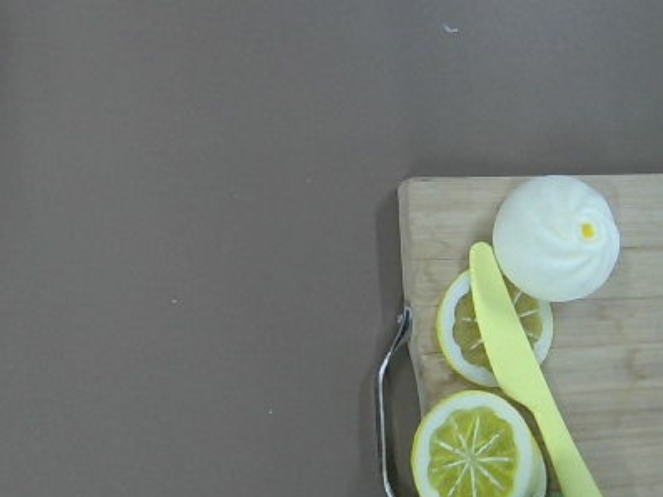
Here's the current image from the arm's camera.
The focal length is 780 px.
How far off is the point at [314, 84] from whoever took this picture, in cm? It's 39 centimeters away.
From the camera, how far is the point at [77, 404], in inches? I'd estimate 14 inches.
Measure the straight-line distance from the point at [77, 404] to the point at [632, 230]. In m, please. That's roughly 0.29 meters.
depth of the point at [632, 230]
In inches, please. It's 16 inches away.
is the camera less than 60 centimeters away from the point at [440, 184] Yes.
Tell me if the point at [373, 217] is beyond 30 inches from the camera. No.
